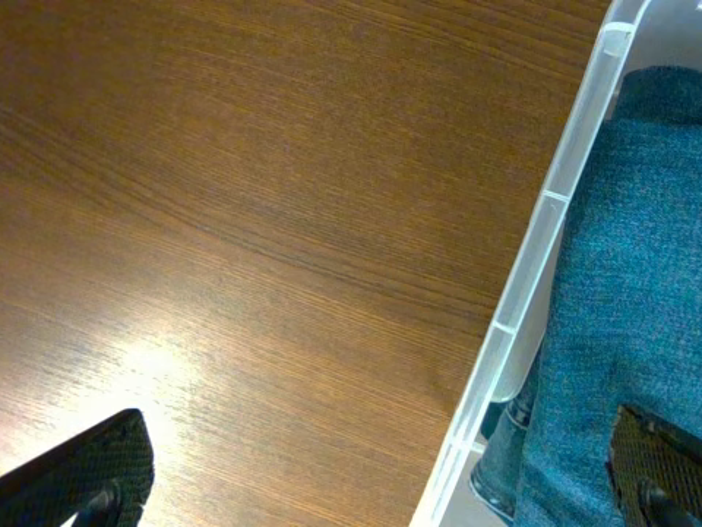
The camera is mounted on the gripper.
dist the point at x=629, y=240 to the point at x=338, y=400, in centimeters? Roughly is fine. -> Around 23 centimeters, point to point.
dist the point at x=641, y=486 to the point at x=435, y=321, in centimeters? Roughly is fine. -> Around 23 centimeters, point to point.
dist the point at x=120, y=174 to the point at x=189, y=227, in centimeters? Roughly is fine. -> Around 6 centimeters, point to point.
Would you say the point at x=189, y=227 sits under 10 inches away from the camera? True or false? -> false
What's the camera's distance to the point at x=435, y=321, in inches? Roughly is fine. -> Roughly 12 inches from the viewpoint.
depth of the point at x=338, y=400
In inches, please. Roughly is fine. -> That's 13 inches.
